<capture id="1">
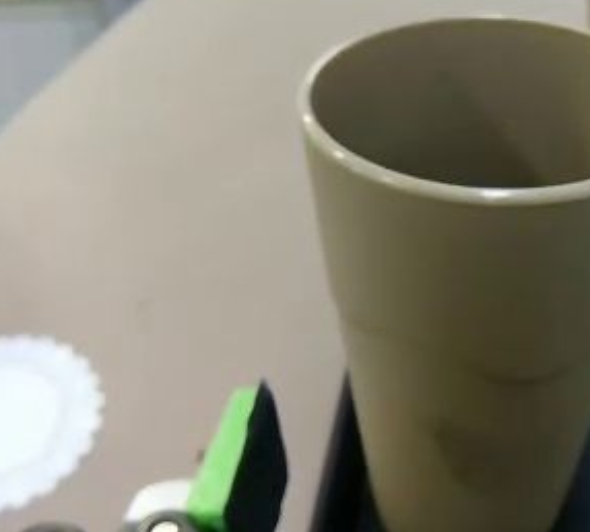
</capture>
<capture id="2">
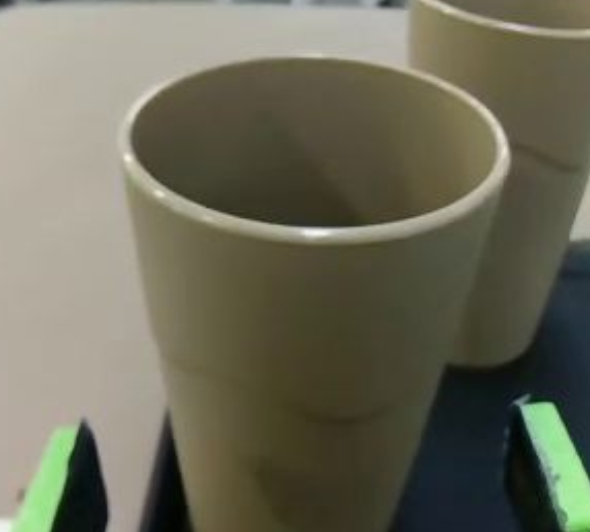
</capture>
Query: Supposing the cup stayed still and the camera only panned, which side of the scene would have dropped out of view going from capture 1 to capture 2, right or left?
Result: left
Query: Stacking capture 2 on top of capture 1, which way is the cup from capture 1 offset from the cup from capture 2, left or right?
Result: right
